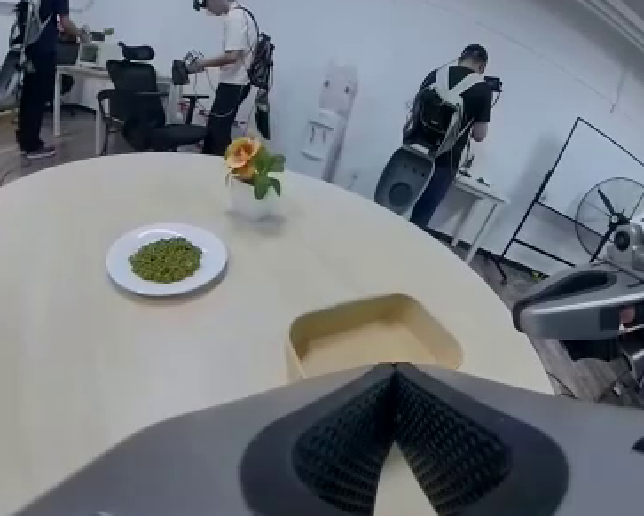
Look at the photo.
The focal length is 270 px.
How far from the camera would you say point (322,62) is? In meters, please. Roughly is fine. 2.22 meters
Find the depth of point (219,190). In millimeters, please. 563 millimeters
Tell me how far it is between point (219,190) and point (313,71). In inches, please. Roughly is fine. 94 inches
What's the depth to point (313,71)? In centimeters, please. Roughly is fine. 228 centimeters
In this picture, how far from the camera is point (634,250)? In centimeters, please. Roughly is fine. 13 centimeters
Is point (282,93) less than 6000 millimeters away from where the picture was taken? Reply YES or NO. YES
